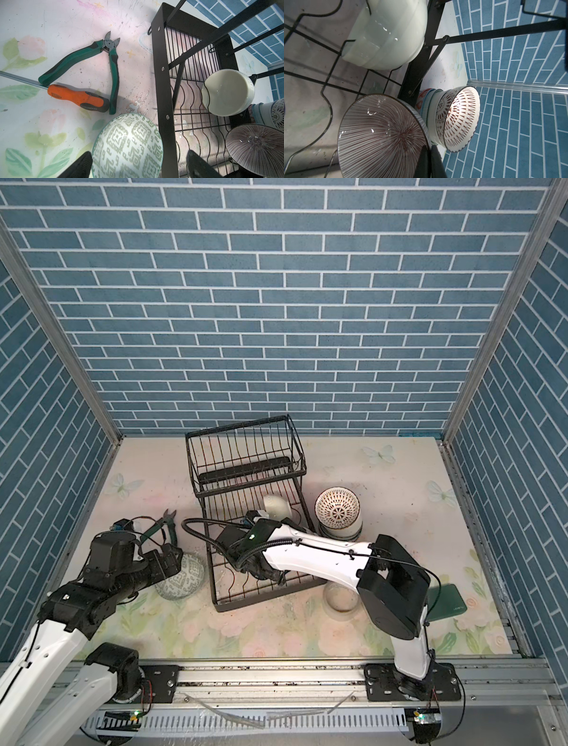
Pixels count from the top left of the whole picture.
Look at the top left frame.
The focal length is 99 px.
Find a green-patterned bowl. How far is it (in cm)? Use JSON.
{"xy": [127, 146], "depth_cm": 20.7}
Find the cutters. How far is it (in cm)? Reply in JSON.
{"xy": [114, 77], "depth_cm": 21.2}
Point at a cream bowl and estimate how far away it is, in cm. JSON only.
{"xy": [227, 92], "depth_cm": 26.3}
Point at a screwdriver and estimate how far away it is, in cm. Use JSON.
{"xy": [77, 97], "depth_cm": 17.2}
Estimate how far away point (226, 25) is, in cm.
11.4
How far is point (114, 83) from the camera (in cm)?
20.9
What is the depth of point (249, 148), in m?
0.263
